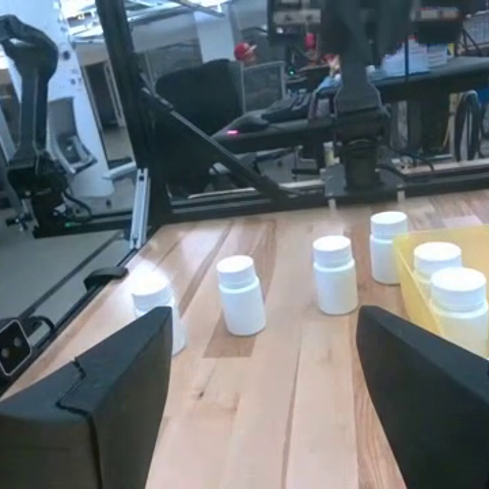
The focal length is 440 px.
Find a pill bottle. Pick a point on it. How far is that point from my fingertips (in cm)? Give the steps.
Where the fingertips would meet: at (268, 322), depth: about 10.9 cm
Pill bottle: at (459, 304), depth: about 31.1 cm
Forward = object depth - fingertip depth = 31.1 - 10.9 = 20.2 cm
Right of the fingertips: about 15.6 cm
Down from the fingertips: about 2.2 cm
Total distance = sqrt(forward^2 + right^2 + down^2) = sqrt(20.2^2 + 15.6^2 + 2.2^2) = 25.6 cm
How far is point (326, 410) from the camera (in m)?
0.320
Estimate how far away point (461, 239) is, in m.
0.402
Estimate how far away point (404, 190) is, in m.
0.707
